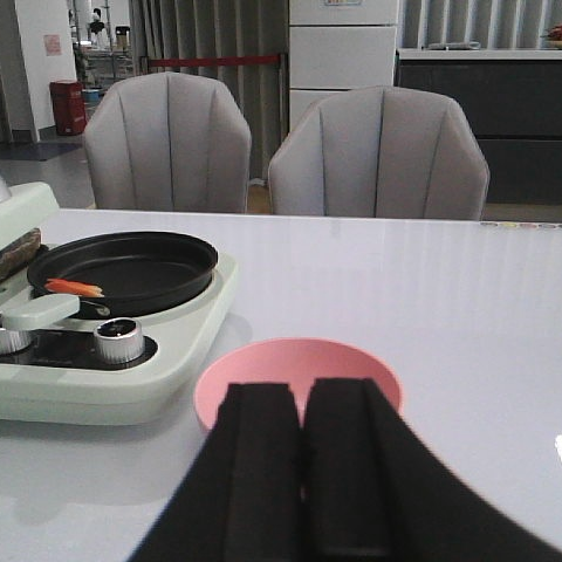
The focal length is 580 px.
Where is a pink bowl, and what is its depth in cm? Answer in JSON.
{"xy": [295, 362], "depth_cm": 42.2}
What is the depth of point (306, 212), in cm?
131.4
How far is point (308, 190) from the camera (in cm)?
131.2
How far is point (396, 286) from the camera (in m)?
0.657
